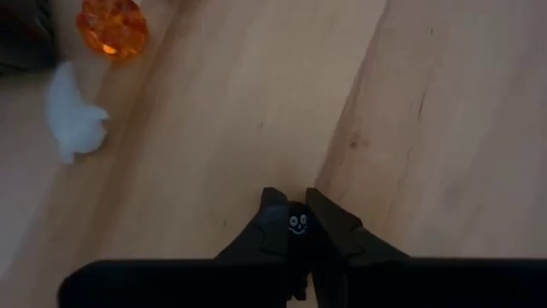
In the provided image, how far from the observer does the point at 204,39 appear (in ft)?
0.34

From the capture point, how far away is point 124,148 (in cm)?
9.8

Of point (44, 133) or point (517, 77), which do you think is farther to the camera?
point (517, 77)

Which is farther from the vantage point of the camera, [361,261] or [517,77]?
[517,77]

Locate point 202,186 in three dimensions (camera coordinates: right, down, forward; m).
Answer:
(-0.026, 0.011, 0.101)

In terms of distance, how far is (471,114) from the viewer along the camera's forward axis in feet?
0.37

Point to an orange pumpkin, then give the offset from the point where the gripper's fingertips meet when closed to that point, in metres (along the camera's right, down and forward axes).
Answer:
(111, 24), offset (-0.068, -0.066, -0.013)

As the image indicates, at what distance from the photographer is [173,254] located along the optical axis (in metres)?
0.10

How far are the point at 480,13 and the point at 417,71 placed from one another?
1.54 inches

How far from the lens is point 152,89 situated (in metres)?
0.10

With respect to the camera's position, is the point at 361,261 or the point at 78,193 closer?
the point at 361,261

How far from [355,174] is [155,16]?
9.5 cm

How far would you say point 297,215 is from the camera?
0.10 metres

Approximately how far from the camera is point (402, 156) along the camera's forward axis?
0.361 feet

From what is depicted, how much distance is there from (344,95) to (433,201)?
0.185 feet

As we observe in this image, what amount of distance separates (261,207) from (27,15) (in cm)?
10.1

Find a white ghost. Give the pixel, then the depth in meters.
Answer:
(75, 120), 0.093 meters

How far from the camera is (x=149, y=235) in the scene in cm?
9.8

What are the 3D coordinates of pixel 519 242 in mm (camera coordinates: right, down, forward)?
(103, 36, 115)
